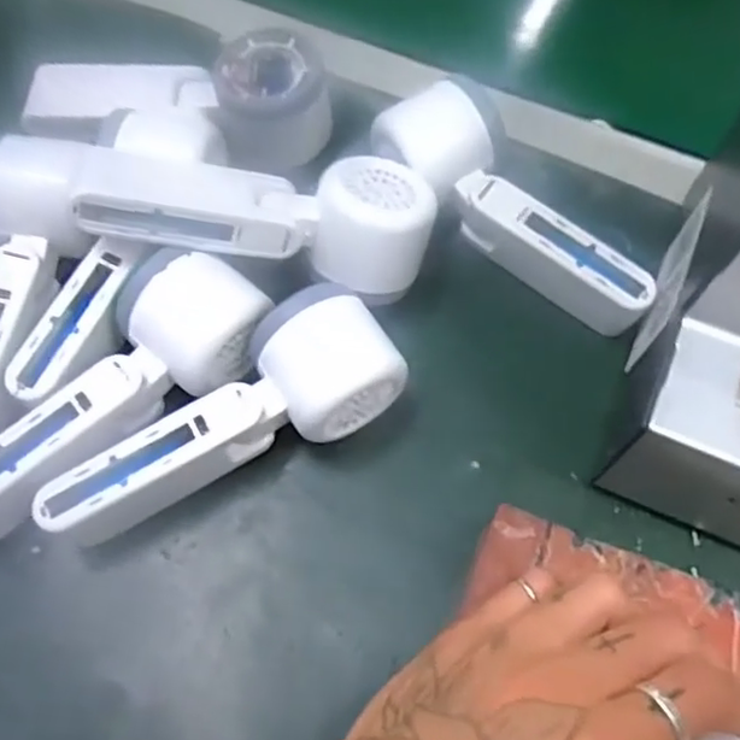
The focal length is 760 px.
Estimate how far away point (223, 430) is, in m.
0.31
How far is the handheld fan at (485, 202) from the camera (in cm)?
38.2
